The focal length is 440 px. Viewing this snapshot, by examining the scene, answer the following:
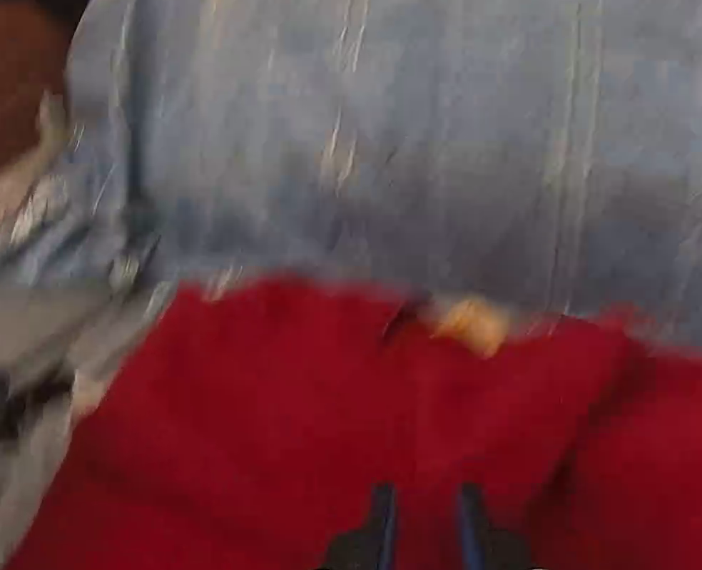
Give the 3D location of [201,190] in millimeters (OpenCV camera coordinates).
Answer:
(-137, -91, 382)

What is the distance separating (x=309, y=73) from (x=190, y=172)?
14.8 centimetres

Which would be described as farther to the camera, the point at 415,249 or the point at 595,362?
the point at 415,249

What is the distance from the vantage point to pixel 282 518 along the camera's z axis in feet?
0.523

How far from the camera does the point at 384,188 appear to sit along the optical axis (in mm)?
296

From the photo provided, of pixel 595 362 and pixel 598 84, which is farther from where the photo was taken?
pixel 598 84

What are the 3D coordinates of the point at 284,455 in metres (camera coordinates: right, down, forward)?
(-0.031, 0.073, 0.182)

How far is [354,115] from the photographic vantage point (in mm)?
295

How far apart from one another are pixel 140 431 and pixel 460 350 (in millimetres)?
182

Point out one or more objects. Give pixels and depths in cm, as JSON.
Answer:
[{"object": "shirt", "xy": [289, 434], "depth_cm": 19.1}]

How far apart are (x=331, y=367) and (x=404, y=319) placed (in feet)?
0.230

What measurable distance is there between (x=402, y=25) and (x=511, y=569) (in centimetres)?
30.8

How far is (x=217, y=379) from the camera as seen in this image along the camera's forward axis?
0.231 m

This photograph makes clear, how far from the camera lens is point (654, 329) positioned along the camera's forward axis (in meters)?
0.236

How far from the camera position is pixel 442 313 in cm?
28.1

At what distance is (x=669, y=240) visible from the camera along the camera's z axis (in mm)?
211

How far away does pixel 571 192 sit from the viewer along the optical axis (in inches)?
9.32

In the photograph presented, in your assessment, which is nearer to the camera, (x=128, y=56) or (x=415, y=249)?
(x=415, y=249)
